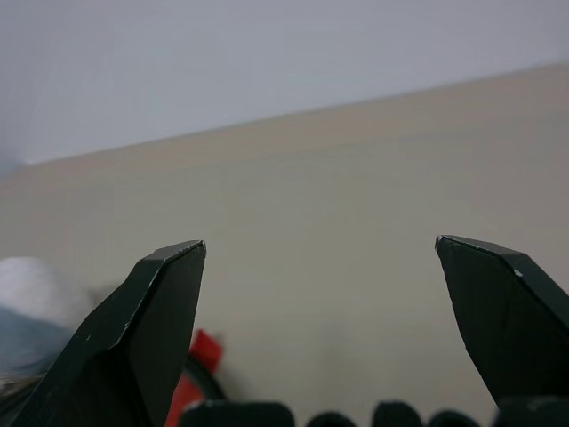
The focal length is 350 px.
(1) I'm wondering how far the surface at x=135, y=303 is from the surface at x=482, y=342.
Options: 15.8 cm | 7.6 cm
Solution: 7.6 cm
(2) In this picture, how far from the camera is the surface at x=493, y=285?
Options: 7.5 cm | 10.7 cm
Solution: 7.5 cm
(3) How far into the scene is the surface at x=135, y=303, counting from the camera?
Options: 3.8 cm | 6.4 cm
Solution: 6.4 cm
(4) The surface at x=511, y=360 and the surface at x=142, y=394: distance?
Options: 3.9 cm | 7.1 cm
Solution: 7.1 cm
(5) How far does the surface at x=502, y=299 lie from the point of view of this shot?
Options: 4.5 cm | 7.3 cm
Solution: 7.3 cm
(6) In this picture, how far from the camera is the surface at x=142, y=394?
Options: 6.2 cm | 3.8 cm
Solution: 6.2 cm
